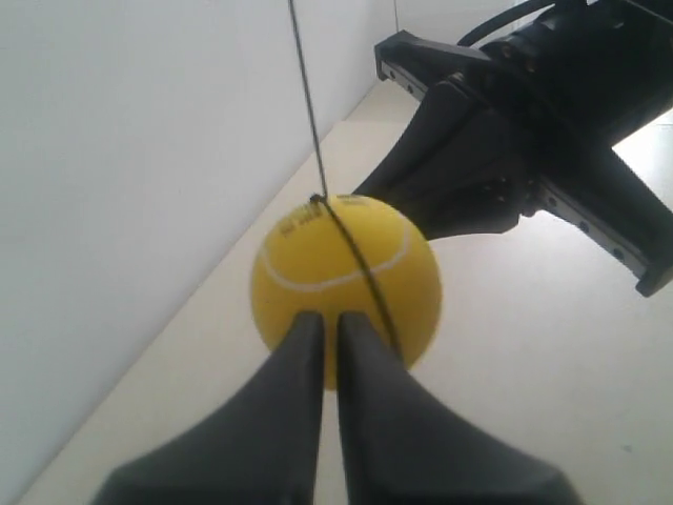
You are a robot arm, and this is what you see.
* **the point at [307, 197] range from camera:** 64.0 cm
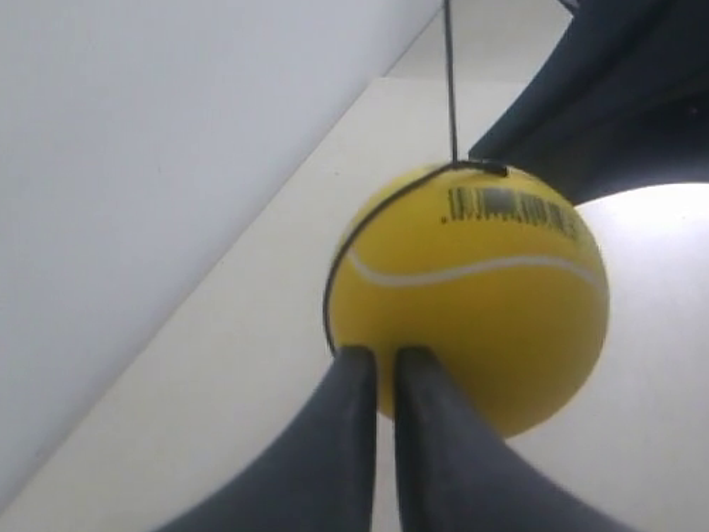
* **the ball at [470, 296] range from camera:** 11.8 cm
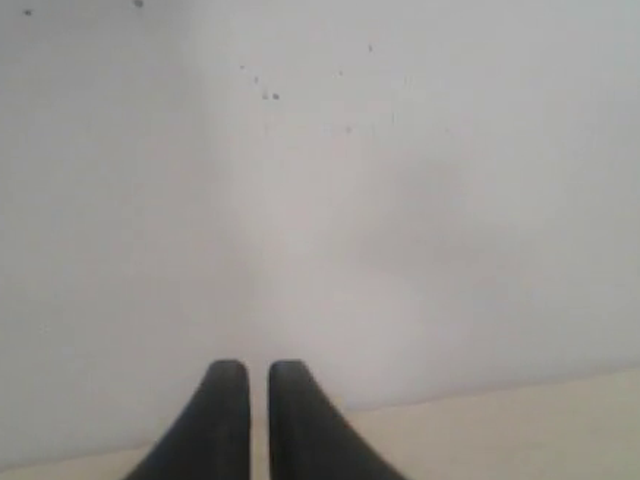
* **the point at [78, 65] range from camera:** 54.5 cm
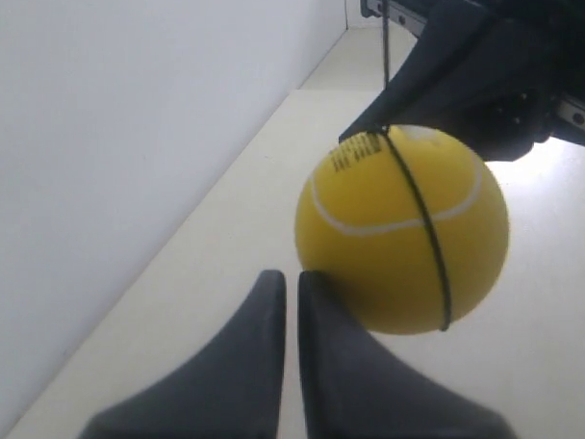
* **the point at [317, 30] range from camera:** 84.4 cm
